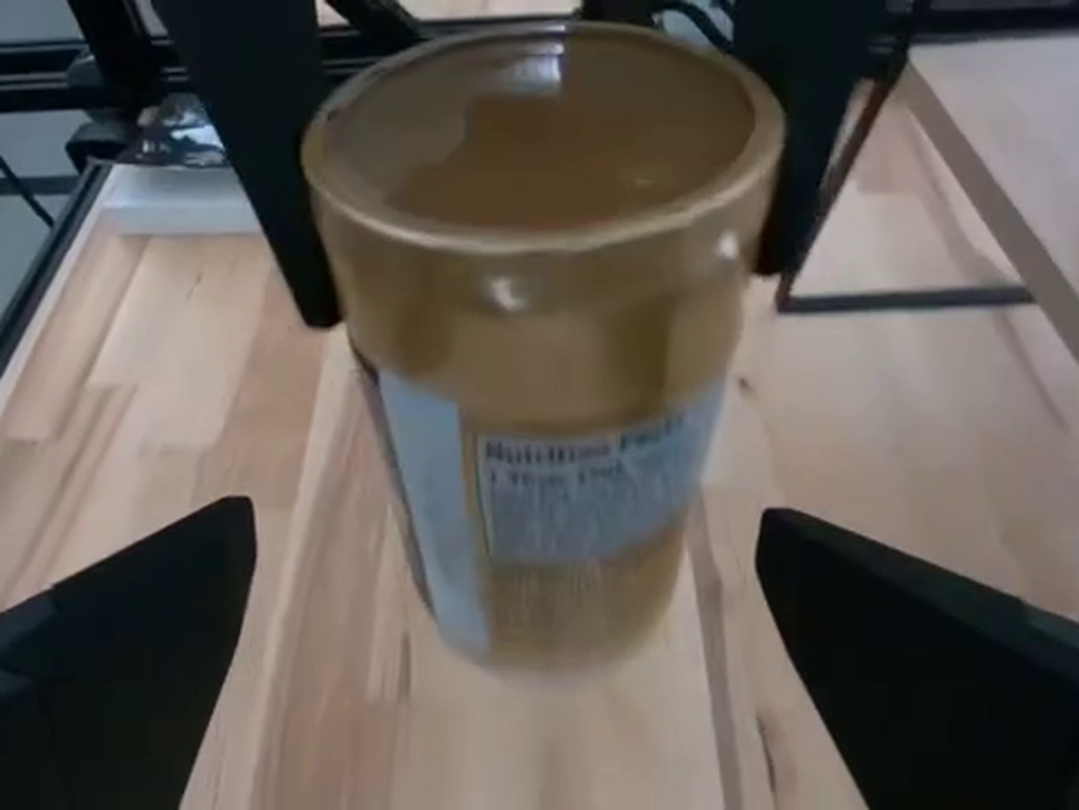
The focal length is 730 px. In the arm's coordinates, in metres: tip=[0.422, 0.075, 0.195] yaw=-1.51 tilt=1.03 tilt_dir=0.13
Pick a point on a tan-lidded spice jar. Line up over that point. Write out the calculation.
Tan-lidded spice jar: at (540, 338)
Where the gripper would land: (513, 537)
Offset right in the image ≈ 0.005 m
Offset up in the image ≈ 0.002 m
Image right, in the arm's axes = (cos(yaw), sin(yaw)) = (cos(-1.51), sin(-1.51)) = (0.061, -0.998)
Image up, in the arm's axes = (-sin(yaw), cos(yaw)) = (0.998, 0.061)
Move = offset right × image right + offset up × image up = 0.005 × (0.061, -0.998) + 0.002 × (0.998, 0.061) = (0.002, -0.005) m
Target = tip + move = (0.422, 0.075) + (0.002, -0.005) = (0.424, 0.070) m
Distance to move = √(0.002² + (-0.005)²) = 0.005 m
Lined up to begin with (within 0.02 m)? 0.005 < 0.02, so yes
